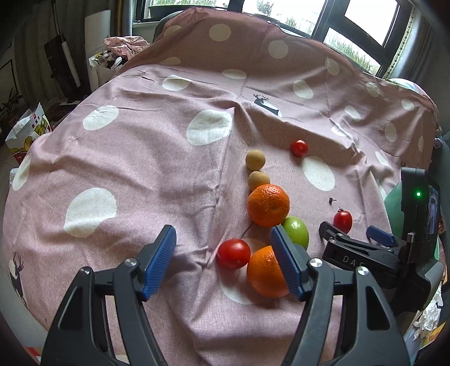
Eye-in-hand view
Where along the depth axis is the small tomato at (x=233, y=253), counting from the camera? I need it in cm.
12.9 cm
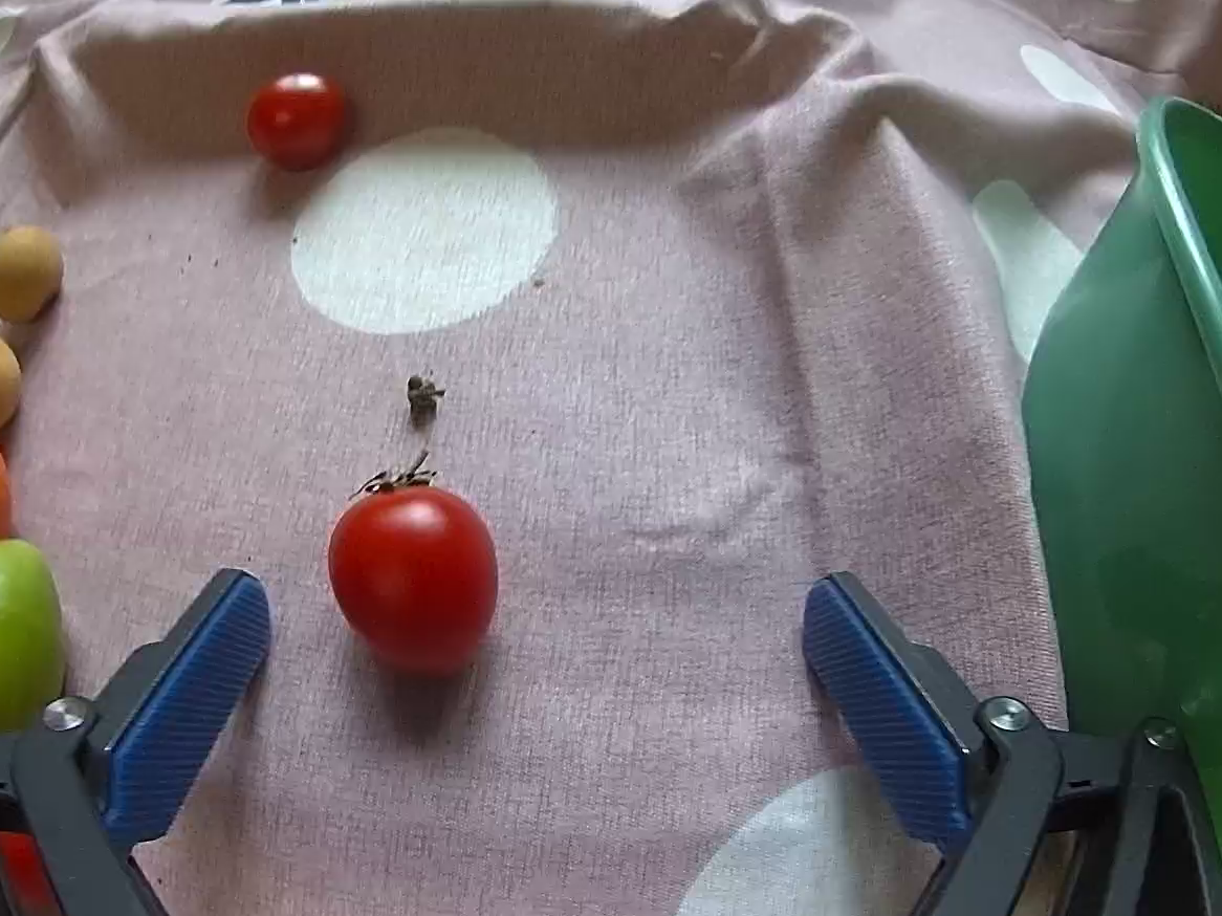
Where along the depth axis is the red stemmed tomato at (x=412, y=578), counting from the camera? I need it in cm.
9.0 cm
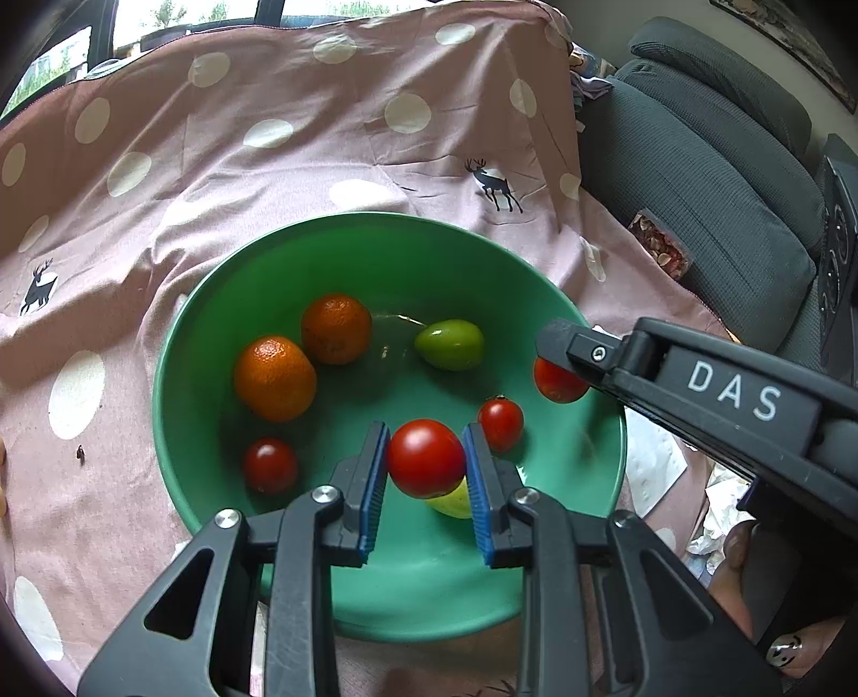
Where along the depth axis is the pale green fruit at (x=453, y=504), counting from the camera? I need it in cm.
14.0 cm
